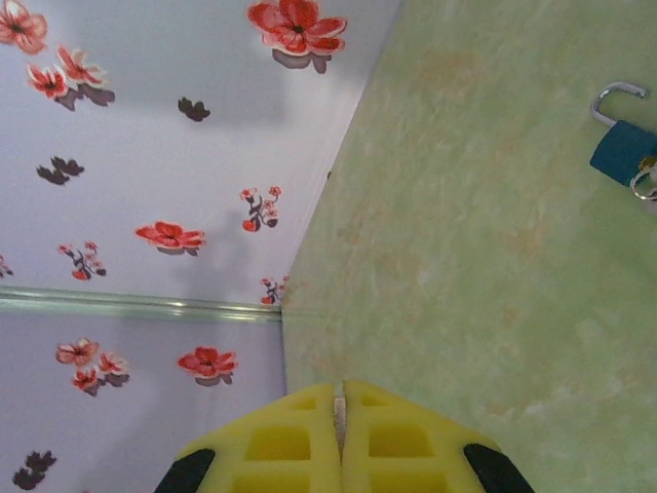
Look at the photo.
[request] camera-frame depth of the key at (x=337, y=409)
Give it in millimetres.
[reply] 80 mm
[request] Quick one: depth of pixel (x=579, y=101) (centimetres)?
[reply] 22.8 cm
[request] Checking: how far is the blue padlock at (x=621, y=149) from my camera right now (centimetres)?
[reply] 19.1 cm
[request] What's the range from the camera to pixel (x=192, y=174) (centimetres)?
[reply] 62.4 cm
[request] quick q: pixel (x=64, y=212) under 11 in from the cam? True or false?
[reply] false
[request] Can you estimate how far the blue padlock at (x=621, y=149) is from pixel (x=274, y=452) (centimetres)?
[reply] 21.0 cm
